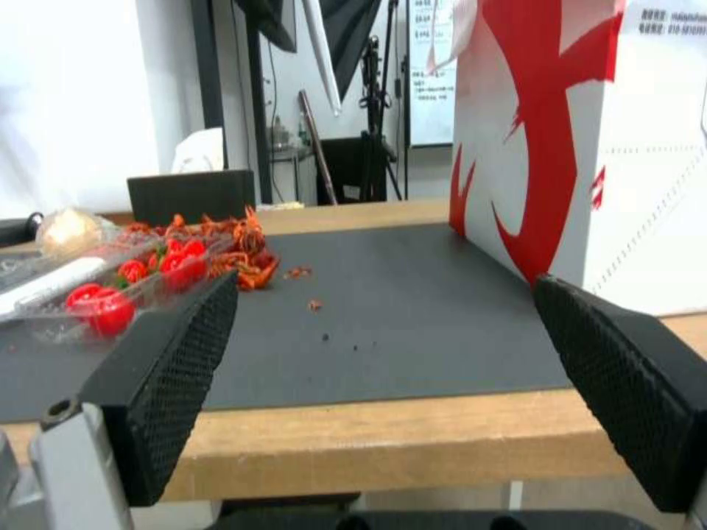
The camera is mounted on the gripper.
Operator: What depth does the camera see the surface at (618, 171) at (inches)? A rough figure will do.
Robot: about 10 in
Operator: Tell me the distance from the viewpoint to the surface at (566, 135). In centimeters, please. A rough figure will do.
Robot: about 27 cm
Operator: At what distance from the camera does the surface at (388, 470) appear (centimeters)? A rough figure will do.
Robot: about 18 cm
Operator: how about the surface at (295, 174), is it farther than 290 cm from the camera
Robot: no
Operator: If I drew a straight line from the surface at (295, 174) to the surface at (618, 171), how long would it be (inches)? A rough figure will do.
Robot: about 70 in
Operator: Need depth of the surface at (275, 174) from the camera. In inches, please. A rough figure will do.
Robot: about 71 in
